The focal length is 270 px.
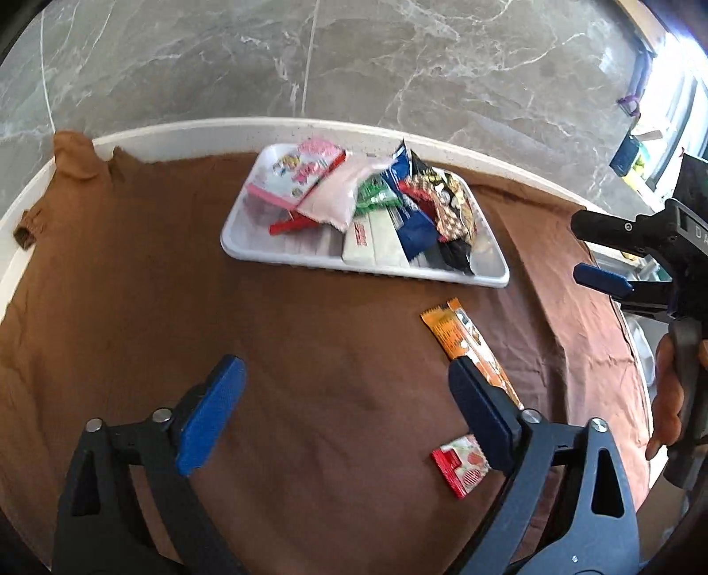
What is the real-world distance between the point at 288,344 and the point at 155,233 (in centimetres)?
18.1

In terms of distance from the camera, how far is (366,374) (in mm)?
189

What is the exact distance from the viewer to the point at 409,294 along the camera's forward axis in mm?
238

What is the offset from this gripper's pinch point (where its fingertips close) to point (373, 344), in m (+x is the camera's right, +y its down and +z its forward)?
(0.019, 0.011, 0.074)

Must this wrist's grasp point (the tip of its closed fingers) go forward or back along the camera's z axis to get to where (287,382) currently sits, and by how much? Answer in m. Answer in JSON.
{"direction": "forward", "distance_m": 0.044}

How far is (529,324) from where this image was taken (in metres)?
0.247

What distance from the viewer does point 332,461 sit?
0.486 feet

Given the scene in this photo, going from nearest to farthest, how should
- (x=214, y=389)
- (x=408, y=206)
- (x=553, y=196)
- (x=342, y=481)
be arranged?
(x=214, y=389) < (x=342, y=481) < (x=408, y=206) < (x=553, y=196)

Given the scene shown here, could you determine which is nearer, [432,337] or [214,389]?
[214,389]

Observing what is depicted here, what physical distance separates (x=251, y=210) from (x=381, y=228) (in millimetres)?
125

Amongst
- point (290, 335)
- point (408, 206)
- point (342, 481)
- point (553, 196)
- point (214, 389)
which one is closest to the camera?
point (214, 389)

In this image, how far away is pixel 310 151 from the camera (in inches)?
9.67

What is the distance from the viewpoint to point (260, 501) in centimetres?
12.3

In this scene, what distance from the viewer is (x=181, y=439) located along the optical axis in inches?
2.16

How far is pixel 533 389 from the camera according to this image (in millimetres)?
200

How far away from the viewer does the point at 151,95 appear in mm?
222

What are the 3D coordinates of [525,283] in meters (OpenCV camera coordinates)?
(0.217, 0.000, 0.283)

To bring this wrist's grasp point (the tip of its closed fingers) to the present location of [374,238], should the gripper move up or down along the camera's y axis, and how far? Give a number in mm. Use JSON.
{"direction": "up", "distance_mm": 73}

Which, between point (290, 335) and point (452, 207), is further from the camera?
point (452, 207)

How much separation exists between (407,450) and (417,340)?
3.47 inches

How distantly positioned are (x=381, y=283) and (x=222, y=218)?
0.169 metres

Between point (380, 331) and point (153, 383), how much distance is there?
0.590ft

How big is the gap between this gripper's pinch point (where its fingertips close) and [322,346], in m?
0.068

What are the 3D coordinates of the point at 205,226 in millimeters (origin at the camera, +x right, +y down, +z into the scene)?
(-140, -56, 239)

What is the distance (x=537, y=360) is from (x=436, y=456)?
152mm

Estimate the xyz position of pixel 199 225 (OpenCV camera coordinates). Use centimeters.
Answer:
(-14.8, -5.8, 23.8)

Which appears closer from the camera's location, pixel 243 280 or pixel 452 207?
pixel 243 280
